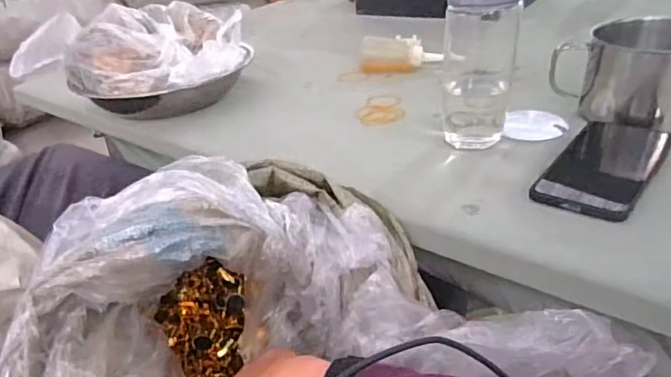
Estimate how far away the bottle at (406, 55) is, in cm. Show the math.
Opposite edges: (360, 56), (442, 53)
Real size ≈ 12.3 cm
Size in the image = √((442 - 360)² + (56 - 53)²) = 82 px
Focal length ≈ 530 px
Depth = focal length × real size / size in the image = 530 × 12.3 / 82 = 79.5 cm
